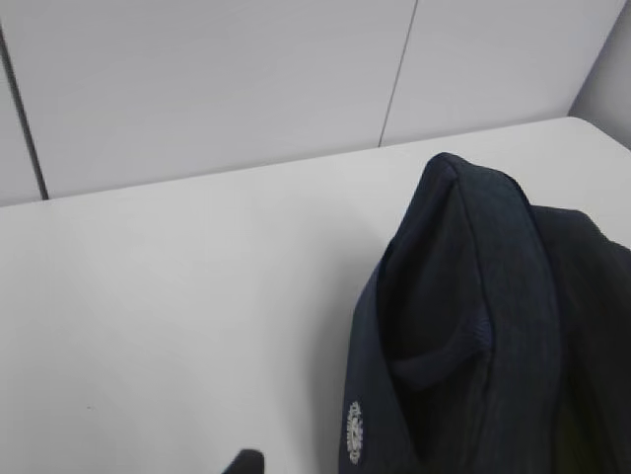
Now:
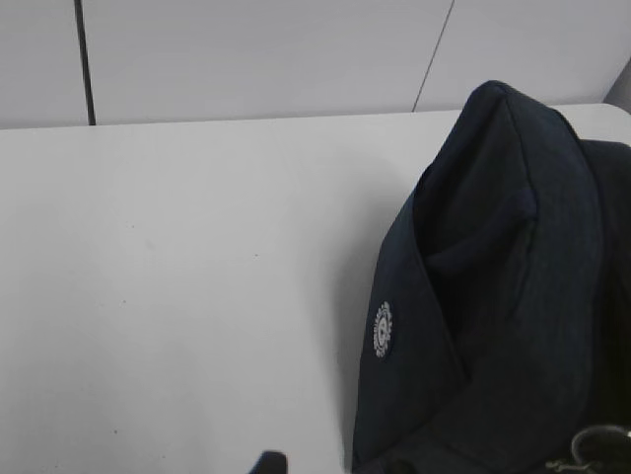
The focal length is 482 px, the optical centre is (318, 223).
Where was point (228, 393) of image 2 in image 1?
out of view
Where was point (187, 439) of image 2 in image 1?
out of view
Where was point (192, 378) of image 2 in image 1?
out of view
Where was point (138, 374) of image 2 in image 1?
out of view
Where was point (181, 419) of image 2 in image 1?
out of view
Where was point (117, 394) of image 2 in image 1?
out of view
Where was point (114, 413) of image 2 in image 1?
out of view
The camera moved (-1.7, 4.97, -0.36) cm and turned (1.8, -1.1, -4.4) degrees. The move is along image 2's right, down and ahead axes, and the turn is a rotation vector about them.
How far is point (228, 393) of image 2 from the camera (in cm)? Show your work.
Same point in image 1: out of view, so can't triangulate
Estimated depth ≈ 24.9 cm
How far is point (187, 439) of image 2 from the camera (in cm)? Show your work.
Same point in image 1: out of view, so can't triangulate
Estimated depth ≈ 23.2 cm
